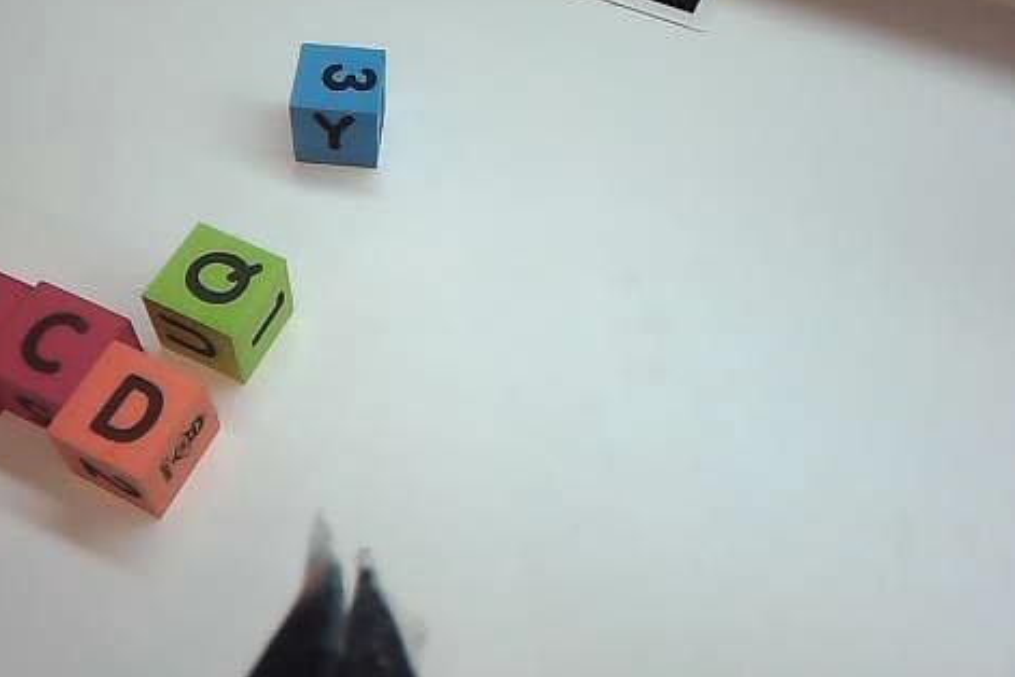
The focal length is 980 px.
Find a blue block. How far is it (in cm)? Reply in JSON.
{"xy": [341, 83], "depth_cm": 56.2}
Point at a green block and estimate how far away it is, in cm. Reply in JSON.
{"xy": [220, 305], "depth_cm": 47.2}
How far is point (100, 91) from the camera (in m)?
0.616
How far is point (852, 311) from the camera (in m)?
0.543
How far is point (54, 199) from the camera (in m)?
0.567
